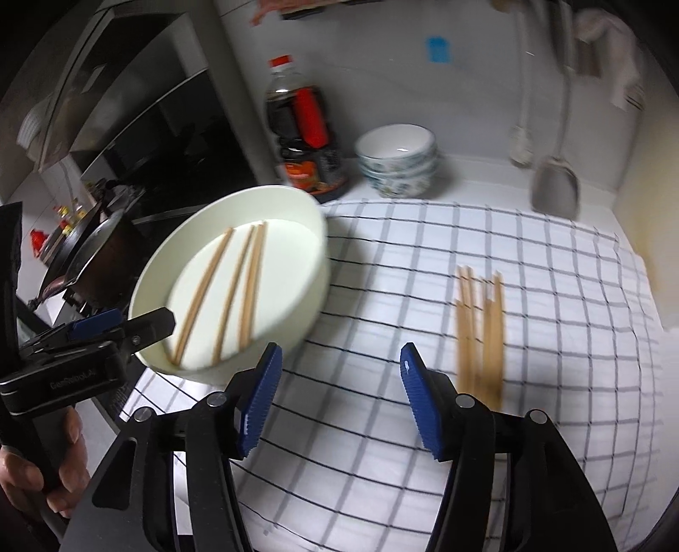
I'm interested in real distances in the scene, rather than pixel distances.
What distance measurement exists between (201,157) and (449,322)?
1.741 feet

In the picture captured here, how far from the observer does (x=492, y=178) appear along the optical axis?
37.9 centimetres

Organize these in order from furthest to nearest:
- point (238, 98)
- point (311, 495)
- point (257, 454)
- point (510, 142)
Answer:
1. point (238, 98)
2. point (510, 142)
3. point (257, 454)
4. point (311, 495)

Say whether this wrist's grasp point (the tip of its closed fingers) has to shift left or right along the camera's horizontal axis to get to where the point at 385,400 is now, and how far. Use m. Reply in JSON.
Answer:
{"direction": "right", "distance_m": 0.040}

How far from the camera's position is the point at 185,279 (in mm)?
363

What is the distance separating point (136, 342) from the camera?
10.6 cm

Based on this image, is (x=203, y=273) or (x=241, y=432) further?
(x=203, y=273)

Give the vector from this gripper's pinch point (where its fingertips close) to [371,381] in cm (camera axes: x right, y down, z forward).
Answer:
(2.8, 5.2, 11.2)

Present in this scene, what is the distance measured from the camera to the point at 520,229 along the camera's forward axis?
0.292 m

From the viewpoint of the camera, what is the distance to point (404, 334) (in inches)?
10.39

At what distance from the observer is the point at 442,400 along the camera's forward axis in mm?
76

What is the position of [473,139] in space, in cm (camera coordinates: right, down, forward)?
(22.4, -25.2, 34.6)

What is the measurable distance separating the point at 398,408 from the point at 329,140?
1.217ft

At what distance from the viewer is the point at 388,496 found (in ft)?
0.561

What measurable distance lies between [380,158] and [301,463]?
0.366 metres

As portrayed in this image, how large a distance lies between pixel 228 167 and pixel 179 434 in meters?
0.506

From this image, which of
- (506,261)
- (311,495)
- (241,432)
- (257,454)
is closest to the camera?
(241,432)

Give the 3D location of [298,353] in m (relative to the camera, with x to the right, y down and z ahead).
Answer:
(-0.046, 0.069, 0.275)

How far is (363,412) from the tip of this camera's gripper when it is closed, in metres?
0.124

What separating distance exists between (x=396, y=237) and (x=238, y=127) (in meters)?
0.338

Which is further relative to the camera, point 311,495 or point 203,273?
point 203,273

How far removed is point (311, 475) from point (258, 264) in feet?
0.867

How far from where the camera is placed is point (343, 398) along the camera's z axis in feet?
0.775

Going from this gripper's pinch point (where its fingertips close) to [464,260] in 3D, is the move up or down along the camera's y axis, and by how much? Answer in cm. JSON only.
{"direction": "up", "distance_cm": 7.4}

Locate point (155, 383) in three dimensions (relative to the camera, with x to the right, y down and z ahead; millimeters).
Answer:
(-248, 125, 268)

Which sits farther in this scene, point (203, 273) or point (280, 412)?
point (203, 273)

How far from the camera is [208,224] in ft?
1.256
